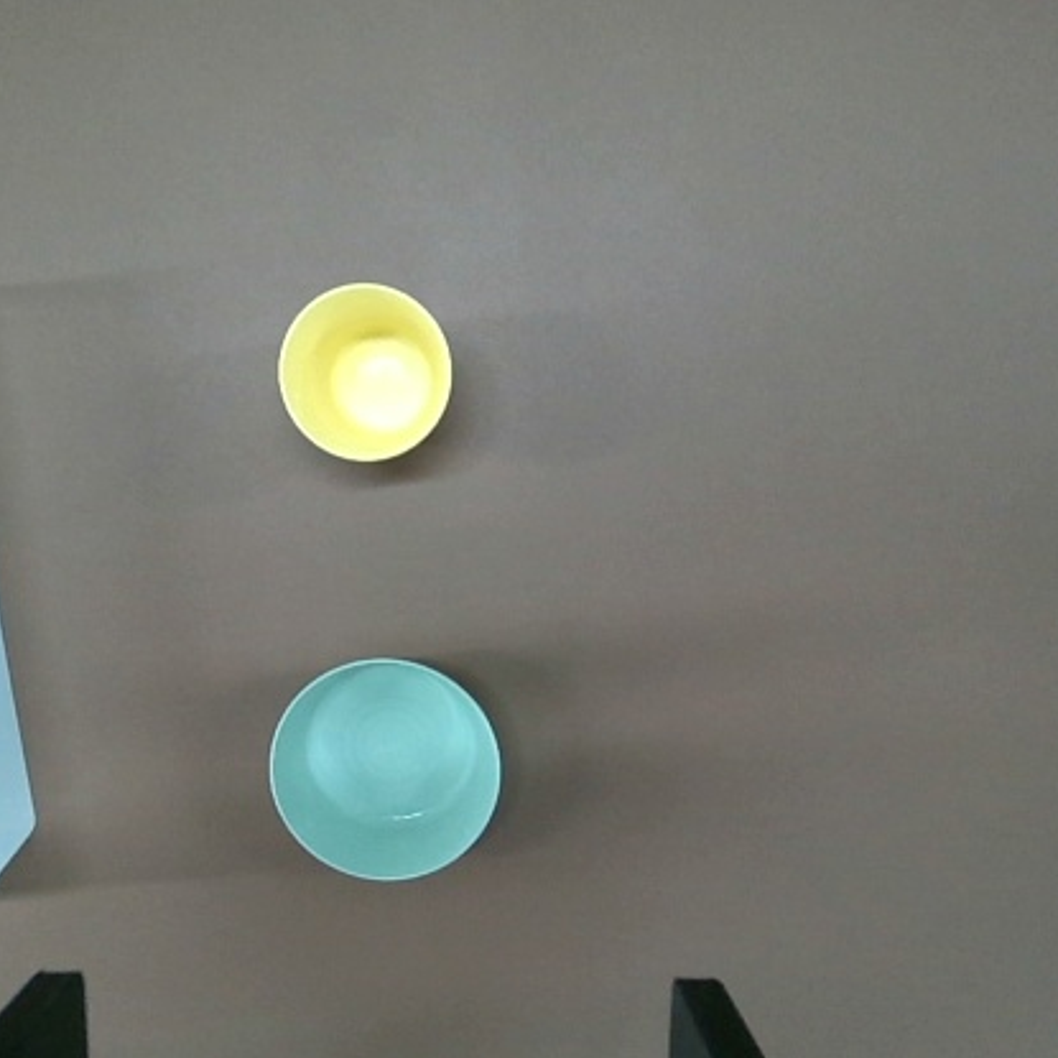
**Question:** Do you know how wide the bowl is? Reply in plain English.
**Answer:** Probably around 12.3 cm.

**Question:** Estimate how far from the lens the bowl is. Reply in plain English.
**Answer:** It's 55.6 cm away.

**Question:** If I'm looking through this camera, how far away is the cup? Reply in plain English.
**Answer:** Somewhere near 51.1 cm.

